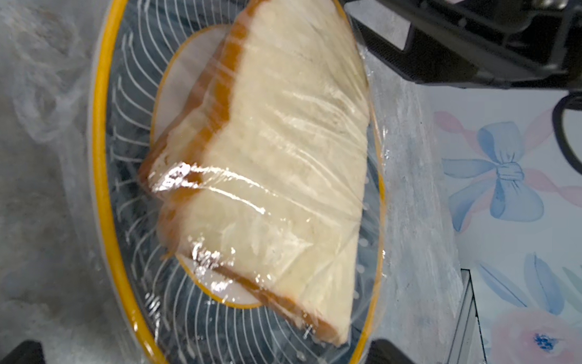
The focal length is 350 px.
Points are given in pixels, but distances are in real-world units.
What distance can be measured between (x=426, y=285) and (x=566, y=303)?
299 millimetres

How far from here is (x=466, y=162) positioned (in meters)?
0.65

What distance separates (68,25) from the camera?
0.345ft

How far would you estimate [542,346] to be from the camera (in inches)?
26.51

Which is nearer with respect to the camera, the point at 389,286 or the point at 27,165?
the point at 27,165

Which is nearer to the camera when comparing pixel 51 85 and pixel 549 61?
pixel 51 85

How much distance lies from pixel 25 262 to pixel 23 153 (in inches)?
1.21

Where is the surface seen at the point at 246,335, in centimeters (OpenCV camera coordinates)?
(-1.9, 5.6, 14.4)

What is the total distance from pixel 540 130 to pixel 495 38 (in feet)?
1.66

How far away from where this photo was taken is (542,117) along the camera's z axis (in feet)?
1.94

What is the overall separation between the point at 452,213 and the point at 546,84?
0.54 metres

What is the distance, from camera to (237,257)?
0.12 meters

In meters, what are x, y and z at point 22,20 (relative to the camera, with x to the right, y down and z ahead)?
(-0.084, -0.048, 0.092)

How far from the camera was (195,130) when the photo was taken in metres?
0.11

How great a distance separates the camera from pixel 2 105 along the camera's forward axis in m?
0.09

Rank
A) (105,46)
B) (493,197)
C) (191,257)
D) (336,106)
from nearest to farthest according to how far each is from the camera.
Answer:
(105,46)
(191,257)
(336,106)
(493,197)

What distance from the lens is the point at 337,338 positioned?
0.16 m

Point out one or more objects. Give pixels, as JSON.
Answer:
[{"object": "plate", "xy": [95, 148]}]
